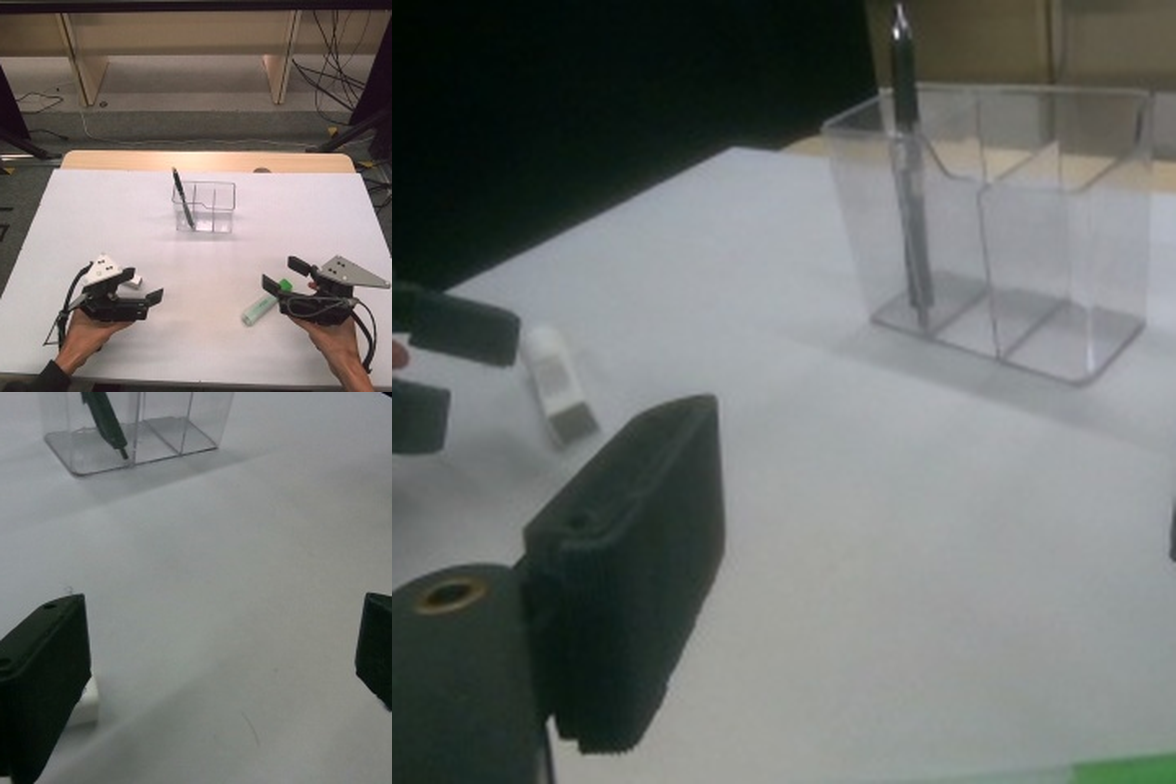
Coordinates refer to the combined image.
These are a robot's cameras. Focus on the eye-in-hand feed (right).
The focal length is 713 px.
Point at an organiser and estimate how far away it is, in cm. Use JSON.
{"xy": [1011, 230], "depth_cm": 27.2}
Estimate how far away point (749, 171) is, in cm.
60.4
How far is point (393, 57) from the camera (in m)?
0.941
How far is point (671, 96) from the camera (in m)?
1.289
